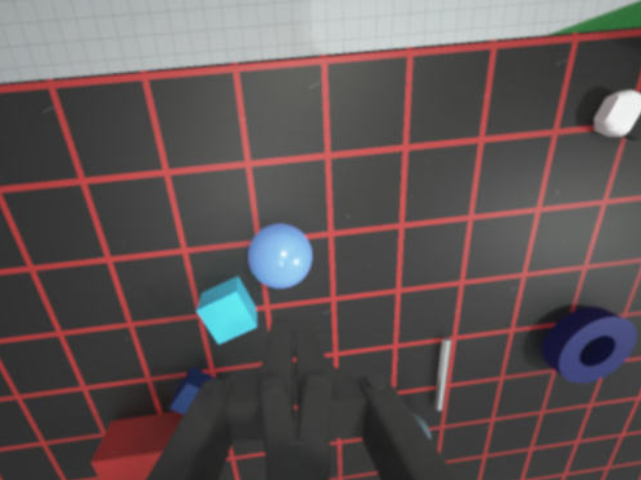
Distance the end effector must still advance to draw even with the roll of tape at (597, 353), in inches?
About 5.3 in.

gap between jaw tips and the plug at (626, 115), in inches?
The gap is 10.6 in.

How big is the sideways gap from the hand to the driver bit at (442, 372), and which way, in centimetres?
Just about 13.7 cm to the right.

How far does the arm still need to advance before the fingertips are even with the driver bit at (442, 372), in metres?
Something like 0.124 m.

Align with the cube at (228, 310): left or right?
Left for the cube at (228, 310).

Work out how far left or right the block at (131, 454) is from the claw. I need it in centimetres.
Maybe 12.2 cm to the left.

